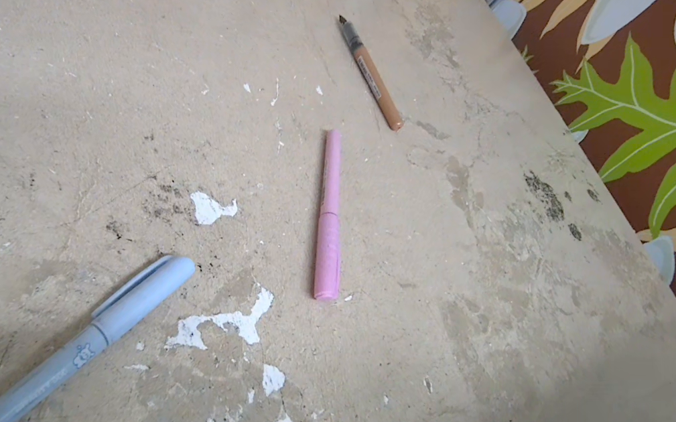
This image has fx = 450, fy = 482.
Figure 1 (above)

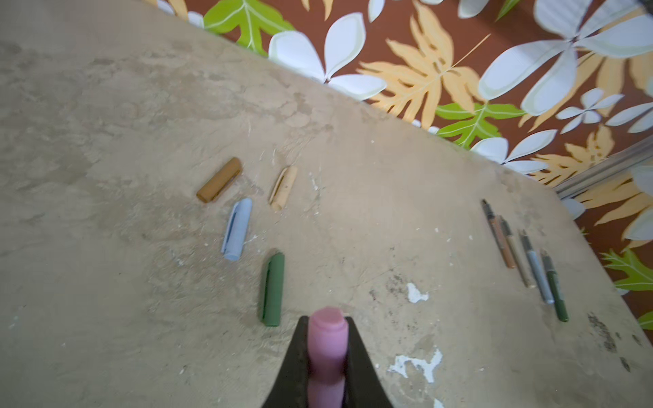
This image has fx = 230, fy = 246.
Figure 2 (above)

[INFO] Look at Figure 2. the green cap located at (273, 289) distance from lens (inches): 8
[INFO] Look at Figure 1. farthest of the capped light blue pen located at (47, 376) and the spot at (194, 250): spot at (194, 250)
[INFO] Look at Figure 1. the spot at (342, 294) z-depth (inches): 11
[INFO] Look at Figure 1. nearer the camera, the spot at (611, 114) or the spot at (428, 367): spot at (428, 367)
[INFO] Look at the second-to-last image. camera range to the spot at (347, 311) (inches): 11
